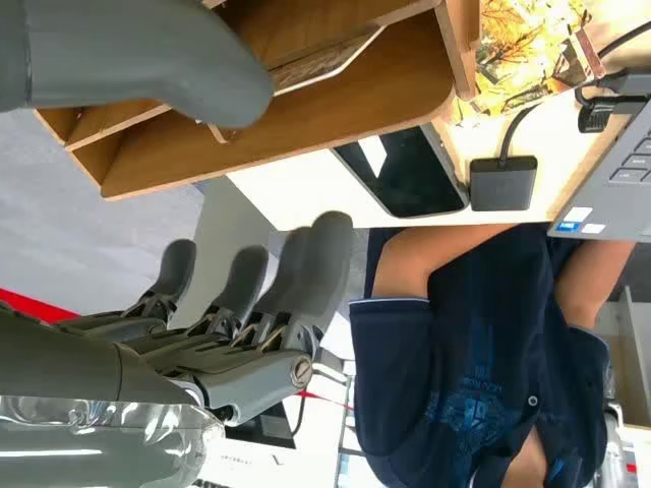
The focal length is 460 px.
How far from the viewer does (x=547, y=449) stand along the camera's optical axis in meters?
0.557

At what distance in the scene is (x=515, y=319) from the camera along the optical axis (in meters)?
0.567

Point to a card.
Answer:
(323, 63)

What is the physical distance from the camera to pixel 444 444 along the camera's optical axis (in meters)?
0.510

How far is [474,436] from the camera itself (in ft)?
1.691

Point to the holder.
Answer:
(289, 126)

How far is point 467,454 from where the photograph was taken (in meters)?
0.509

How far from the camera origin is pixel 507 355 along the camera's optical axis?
54.9 centimetres

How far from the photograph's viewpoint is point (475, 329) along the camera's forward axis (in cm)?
55.8

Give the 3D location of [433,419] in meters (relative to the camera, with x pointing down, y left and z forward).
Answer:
(0.196, -0.120, 0.517)

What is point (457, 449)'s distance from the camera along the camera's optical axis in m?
0.509

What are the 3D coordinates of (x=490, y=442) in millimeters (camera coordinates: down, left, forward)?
(220, -182, 516)
